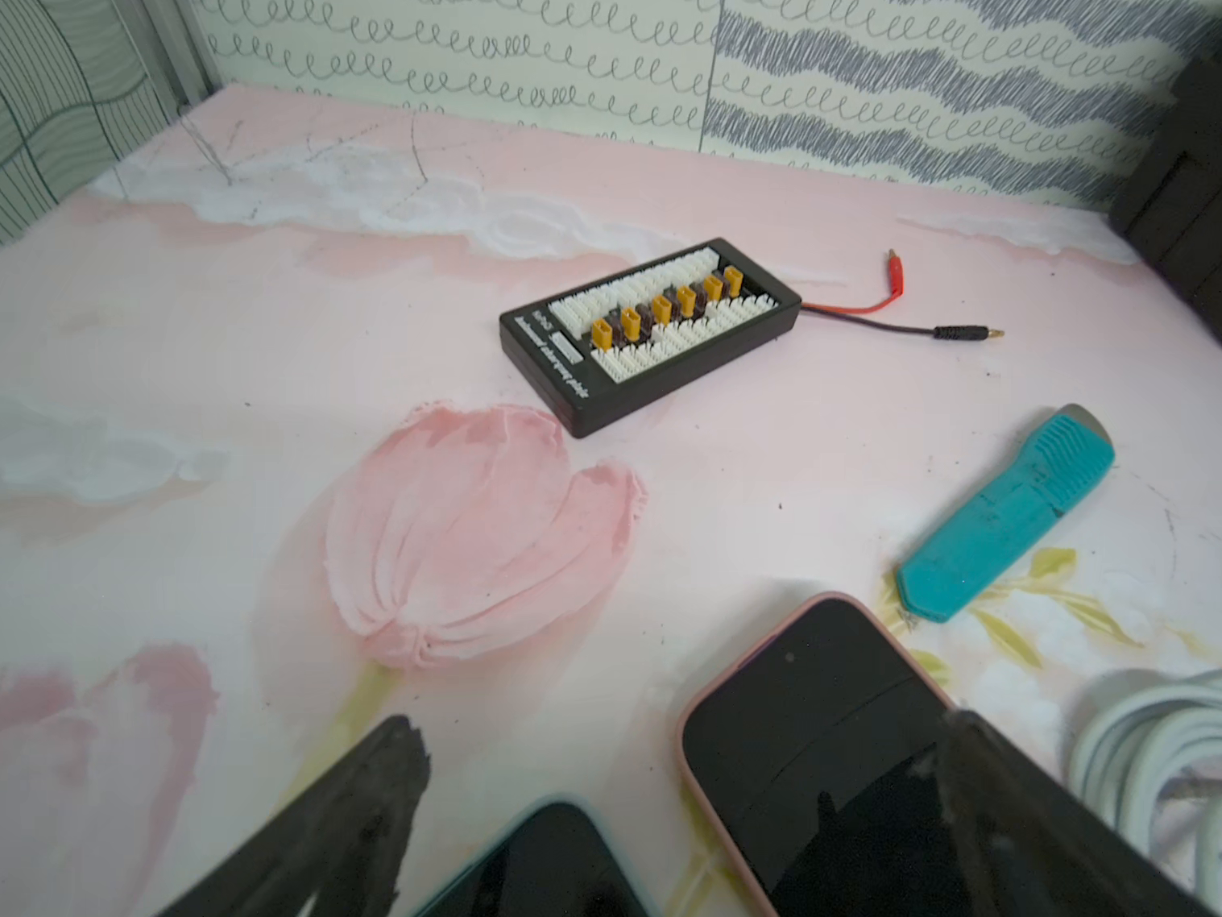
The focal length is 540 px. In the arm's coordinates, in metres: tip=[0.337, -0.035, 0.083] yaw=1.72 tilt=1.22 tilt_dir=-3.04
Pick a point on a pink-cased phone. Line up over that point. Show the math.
Pink-cased phone: at (813, 719)
Spot straight below the gripper: (645, 828)
Gap right in the image ~ 0.047 m
Gap up in the image ~ 0.024 m
Image right, in the arm's axes = (cos(yaw), sin(yaw)) = (cos(1.72), sin(1.72)) = (-0.149, 0.989)
Image up, in the arm's axes = (-sin(yaw), cos(yaw)) = (-0.989, -0.149)
Move = gap right * image right + gap up * image up = 0.047 * (-0.149, 0.989) + 0.024 * (-0.989, -0.149) = (-0.031, 0.043) m
New position = tip + move = (0.337, -0.035) + (-0.031, 0.043) = (0.306, 0.008) m
Length of the move = sqrt((-0.031)**2 + 0.043**2) = 0.053 m
Lined up to begin with (within 0.02 m)? 0.053 >= 0.02, so no
